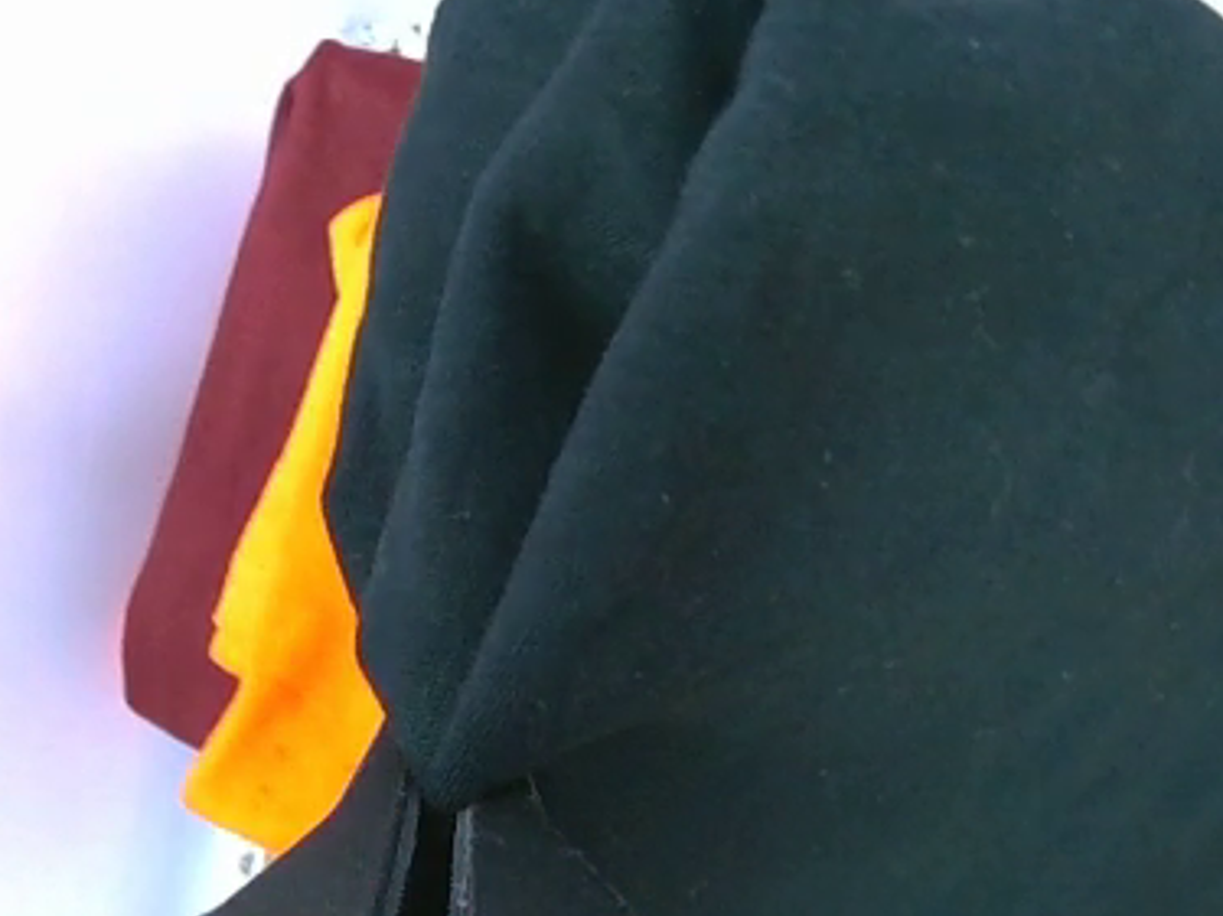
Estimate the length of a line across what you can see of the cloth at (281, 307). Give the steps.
Physical size ~ 20.4 cm
Edge pixels: (157, 720), (360, 50)
Size in the image = sqrt((360 - 157)**2 + (720 - 50)**2) = 700 px
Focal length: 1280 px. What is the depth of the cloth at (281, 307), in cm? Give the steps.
Depth = focal length * physical size / size in the image = 1280 * 20.4 / 700 = 37.3 cm
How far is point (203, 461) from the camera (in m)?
0.37
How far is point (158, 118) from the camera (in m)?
0.40
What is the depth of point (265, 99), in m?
0.43
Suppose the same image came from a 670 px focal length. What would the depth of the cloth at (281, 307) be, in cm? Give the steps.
Depth = focal length * physical size / size in the image = 670 * 20.4 / 700 = 19.5 cm
